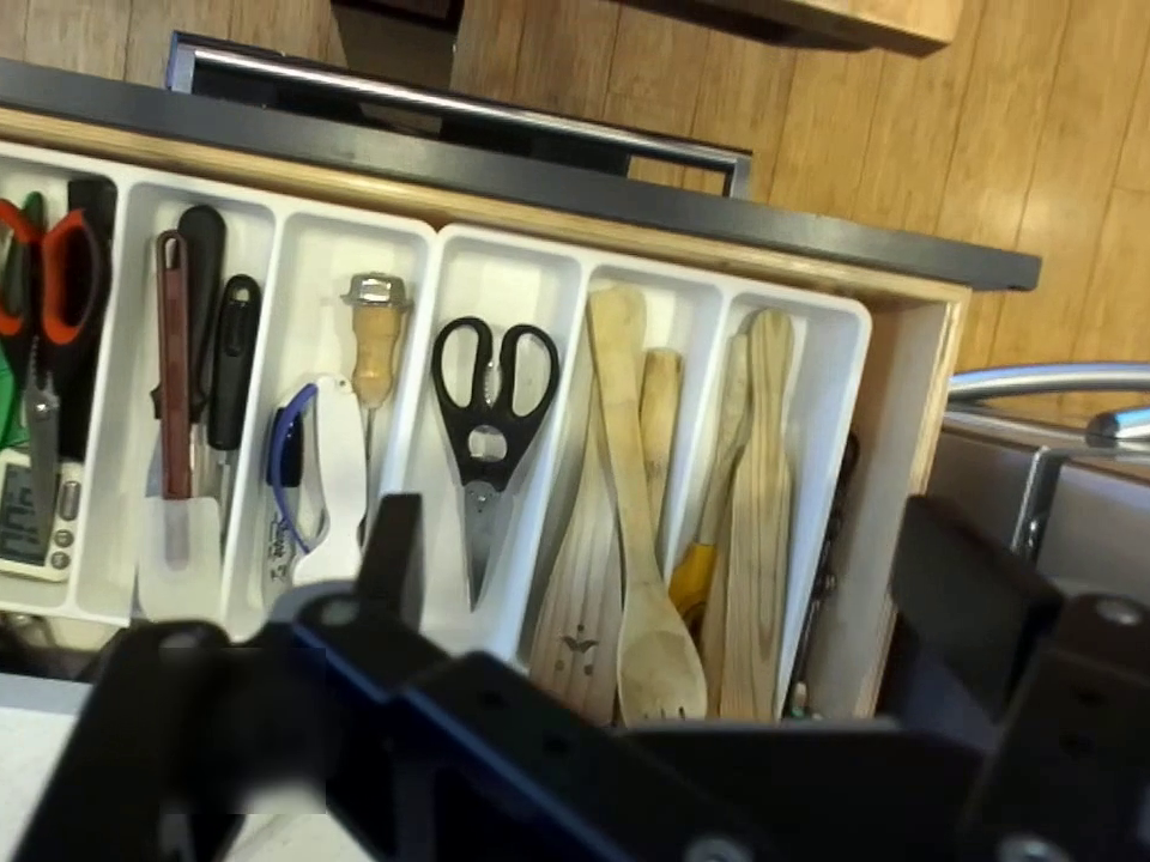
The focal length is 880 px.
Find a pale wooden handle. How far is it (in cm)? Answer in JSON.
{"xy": [374, 319], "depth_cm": 55.0}
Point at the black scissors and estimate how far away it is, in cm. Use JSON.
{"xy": [486, 471], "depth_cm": 58.4}
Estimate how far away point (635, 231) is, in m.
0.514
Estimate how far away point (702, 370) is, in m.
0.570
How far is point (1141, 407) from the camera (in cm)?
57.8
